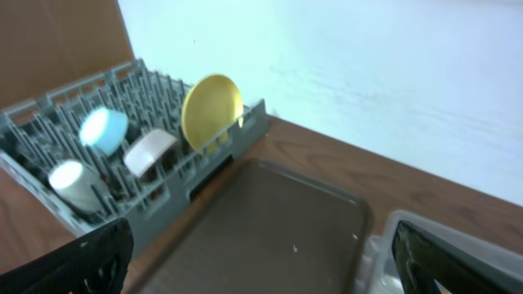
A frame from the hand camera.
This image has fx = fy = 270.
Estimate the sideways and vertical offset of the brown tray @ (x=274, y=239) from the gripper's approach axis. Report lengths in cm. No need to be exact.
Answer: right 3 cm; down 28 cm
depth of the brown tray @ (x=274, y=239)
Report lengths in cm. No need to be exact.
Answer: 48 cm
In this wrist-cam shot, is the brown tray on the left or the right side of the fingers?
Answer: right
